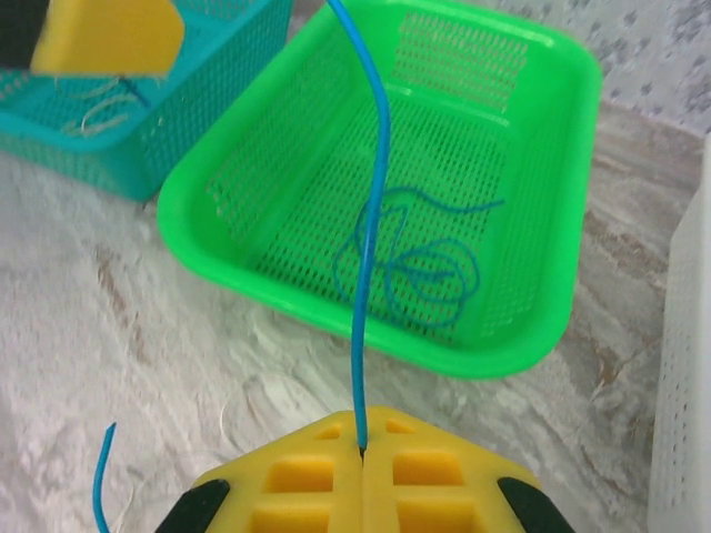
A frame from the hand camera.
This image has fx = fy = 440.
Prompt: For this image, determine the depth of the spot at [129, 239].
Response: Around 37.1 cm

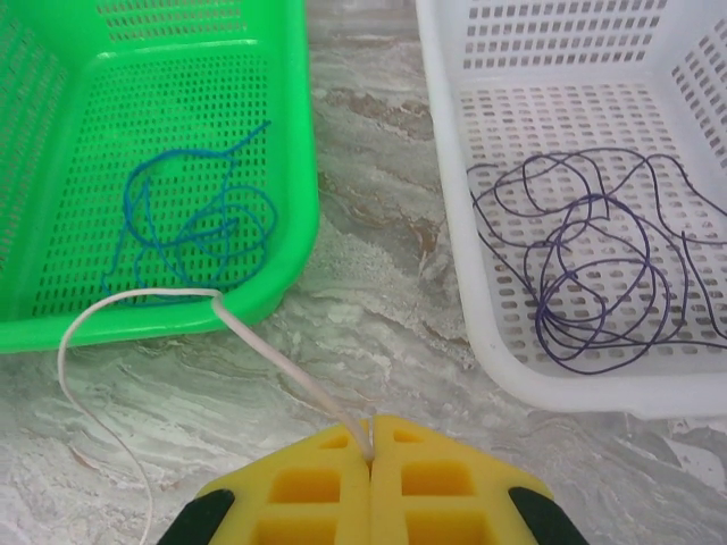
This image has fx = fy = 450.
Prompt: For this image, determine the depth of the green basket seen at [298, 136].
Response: Around 25.5 cm

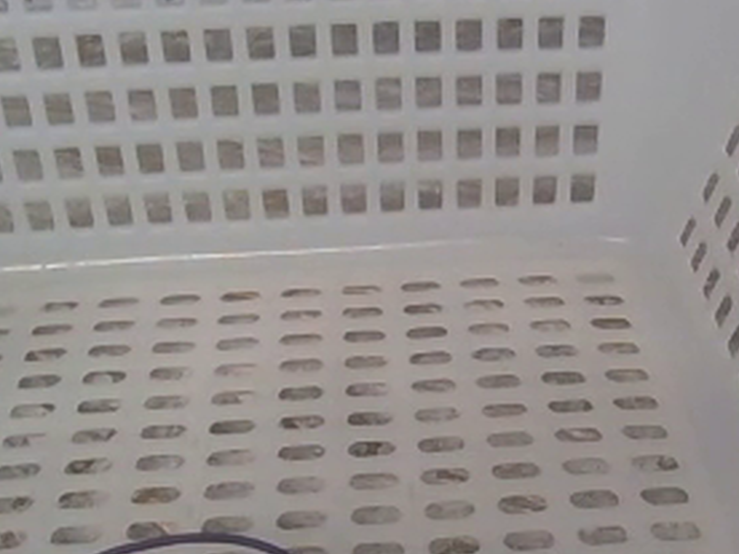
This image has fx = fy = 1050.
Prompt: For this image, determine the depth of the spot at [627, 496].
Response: Around 22.0 cm

